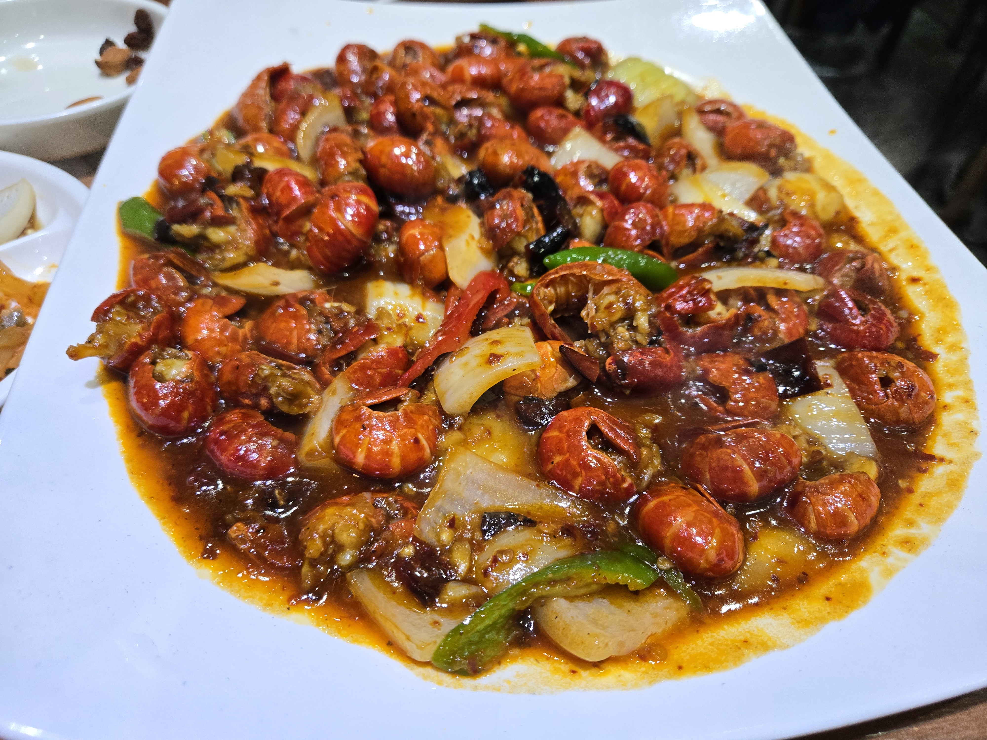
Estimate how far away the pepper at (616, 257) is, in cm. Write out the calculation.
Opposite edges: (551, 254), (677, 278)
Real size: about 5.6 cm
Apparent size = sqrt((677 - 551)^2 + (278 - 254)^2) = 128 px
Focal length: about 660 px
Depth = focal length * real size / apparent size = 660 * 5.6 / 128 = 28.9 cm
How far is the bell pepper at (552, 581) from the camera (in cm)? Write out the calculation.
Opposite edges: (431, 661), (648, 550)
Real size: about 7.4 cm
Apparent size = sqrt((648 - 431)^2 + (661 - 550)^2) = 244 px
Depth = focal length * real size / apparent size = 660 * 7.4 / 244 = 20.0 cm
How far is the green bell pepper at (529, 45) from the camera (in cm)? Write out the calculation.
Opposite edges: (485, 24), (559, 60)
Real size: about 5.2 cm
Apparent size = sqrt((559 - 485)^2 + (60 - 24)^2) = 82 px
Depth = focal length * real size / apparent size = 660 * 5.2 / 82 = 41.9 cm
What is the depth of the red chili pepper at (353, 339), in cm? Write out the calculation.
Opposite edges: (320, 359), (376, 324)
Real size: about 2.6 cm
Apparent size = sqrt((376 - 320)^2 + (359 - 324)^2) = 66 px
Depth = focal length * real size / apparent size = 660 * 2.6 / 66 = 26.0 cm
